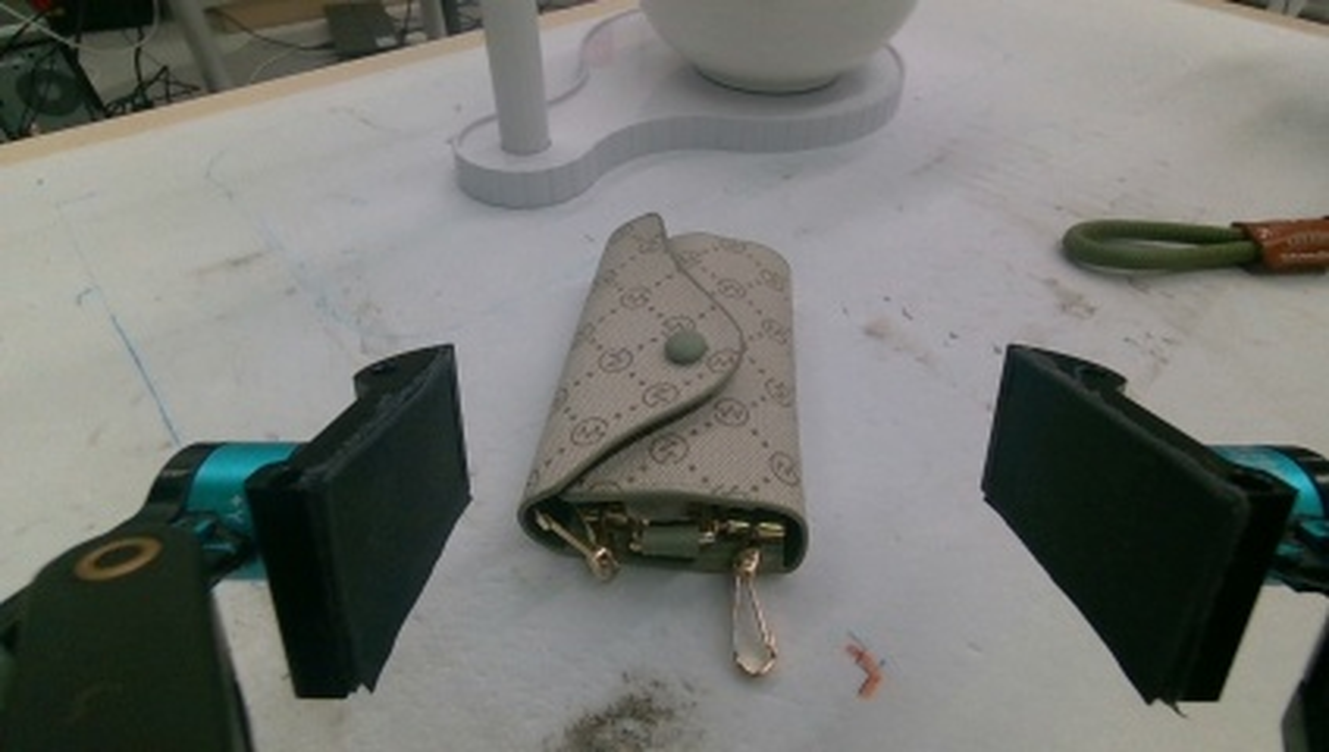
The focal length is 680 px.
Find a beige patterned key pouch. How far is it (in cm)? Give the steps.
Position in the image: (666, 484)
Edge pixels: (557, 402), (798, 471)
Size in the image = sqrt((798 - 557)**2 + (471 - 402)**2) = 251 px
True size ~ 5.9 cm
Distance from the camera = focal length * true size / size in the image = 680 * 5.9 / 251 = 16.0 cm
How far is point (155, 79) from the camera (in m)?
1.612
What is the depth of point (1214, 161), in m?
0.322
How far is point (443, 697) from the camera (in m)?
0.139
